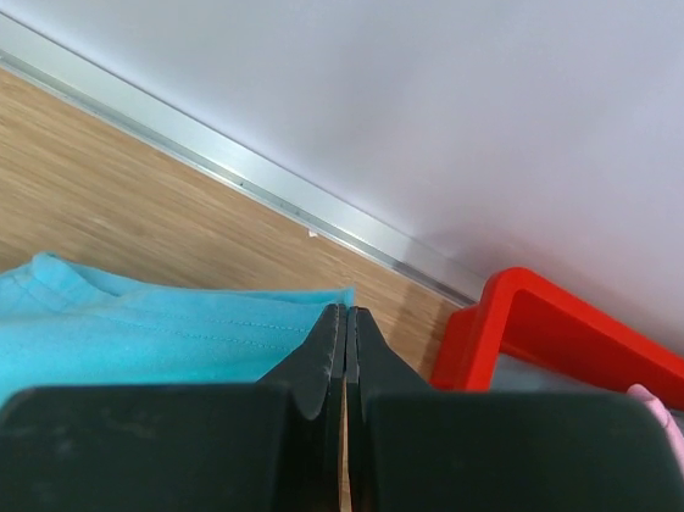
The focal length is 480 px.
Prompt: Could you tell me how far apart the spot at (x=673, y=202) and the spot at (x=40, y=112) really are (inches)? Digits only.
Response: 13.6

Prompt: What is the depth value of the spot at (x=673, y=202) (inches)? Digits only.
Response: 8.9

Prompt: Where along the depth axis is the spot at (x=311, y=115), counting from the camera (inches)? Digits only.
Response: 10.7

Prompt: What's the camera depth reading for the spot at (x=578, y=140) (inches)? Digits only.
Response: 8.5

